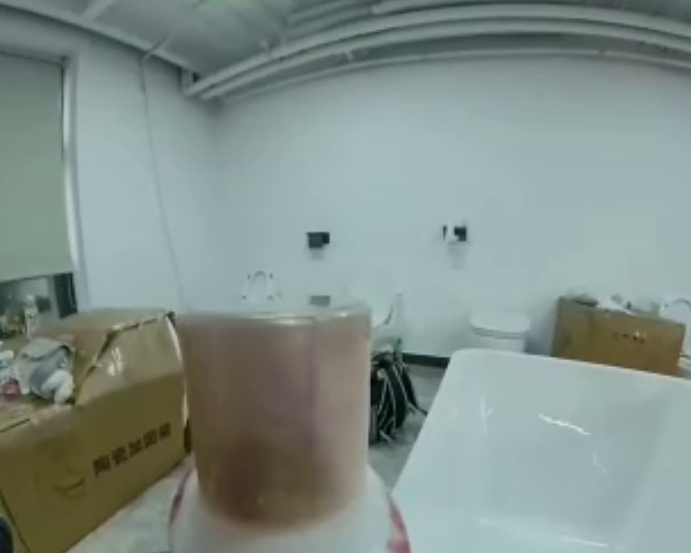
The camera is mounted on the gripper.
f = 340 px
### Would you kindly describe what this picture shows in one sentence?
A brownish, see-through cylinder stands close to the camera in a white-walled room with a bathtub, a toilet, cardboard boxes and pipes along the ceiling.

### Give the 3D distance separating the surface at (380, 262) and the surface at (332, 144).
1.11 m

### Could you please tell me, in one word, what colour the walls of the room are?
White.

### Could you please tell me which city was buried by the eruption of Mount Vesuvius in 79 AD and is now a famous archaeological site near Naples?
That city was Pompeii.

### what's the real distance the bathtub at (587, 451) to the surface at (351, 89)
3.08 m

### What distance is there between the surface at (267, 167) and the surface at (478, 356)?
2.88 m

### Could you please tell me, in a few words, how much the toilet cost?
Sorry, I can't tell its price.

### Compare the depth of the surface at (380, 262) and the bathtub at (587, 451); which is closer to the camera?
the bathtub at (587, 451)

